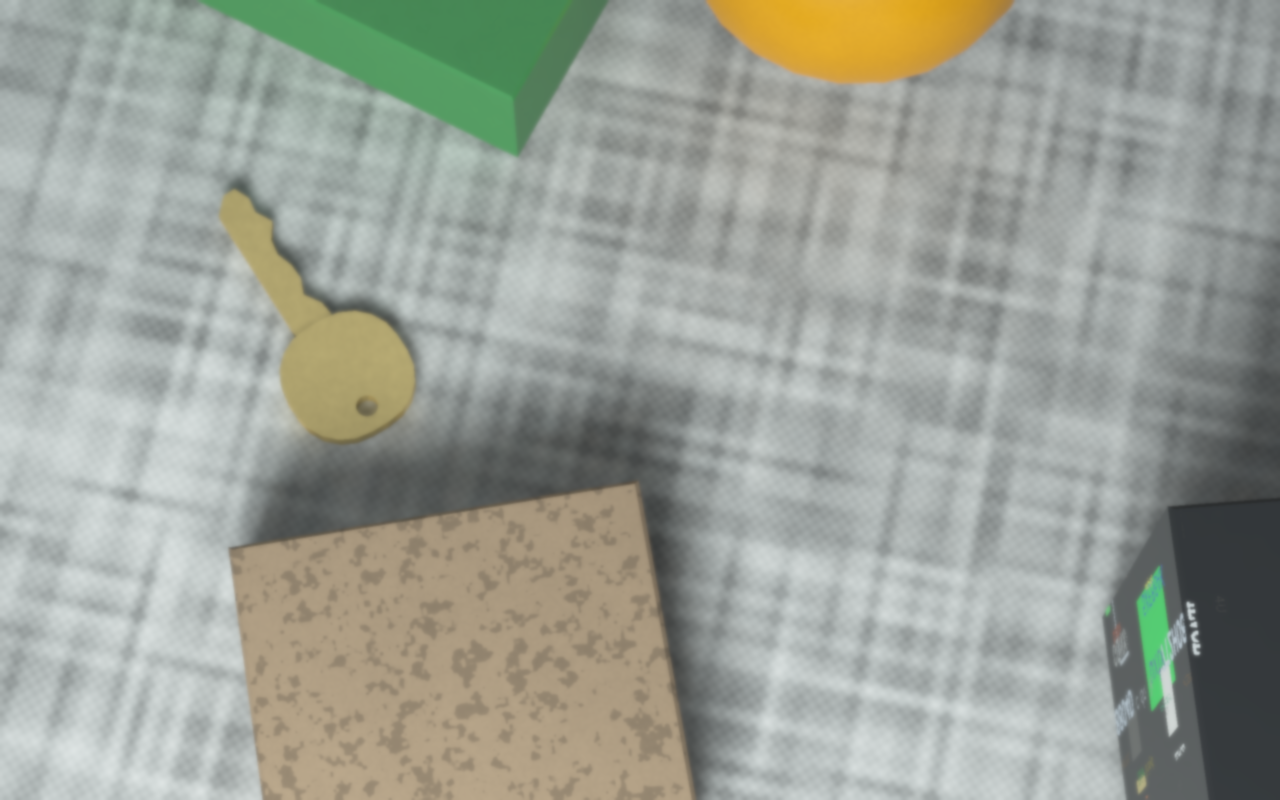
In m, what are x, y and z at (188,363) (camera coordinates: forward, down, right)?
(0.567, -0.007, -0.082)

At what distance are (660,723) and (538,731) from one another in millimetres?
21

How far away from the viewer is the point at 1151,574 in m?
0.50

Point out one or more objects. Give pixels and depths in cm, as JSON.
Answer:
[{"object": "key", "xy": [325, 344], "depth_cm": 56.5}]

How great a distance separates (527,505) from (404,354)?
0.147ft

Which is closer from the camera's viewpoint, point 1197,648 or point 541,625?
point 1197,648

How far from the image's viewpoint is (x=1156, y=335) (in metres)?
0.57

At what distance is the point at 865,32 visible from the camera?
54.3cm

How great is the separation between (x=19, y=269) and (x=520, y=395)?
9.5 cm

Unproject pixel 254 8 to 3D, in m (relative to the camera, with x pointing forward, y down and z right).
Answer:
(0.578, -0.072, -0.071)

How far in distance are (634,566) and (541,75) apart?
0.311 feet

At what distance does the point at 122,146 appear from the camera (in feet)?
1.90

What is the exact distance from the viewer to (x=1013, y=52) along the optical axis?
58.8cm

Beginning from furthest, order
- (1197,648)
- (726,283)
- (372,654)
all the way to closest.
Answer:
(726,283), (372,654), (1197,648)

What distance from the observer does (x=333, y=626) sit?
20.85 inches

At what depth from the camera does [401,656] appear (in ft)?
1.73

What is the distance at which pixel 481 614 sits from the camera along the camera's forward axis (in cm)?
53.0

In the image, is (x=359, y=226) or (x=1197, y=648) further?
(x=359, y=226)
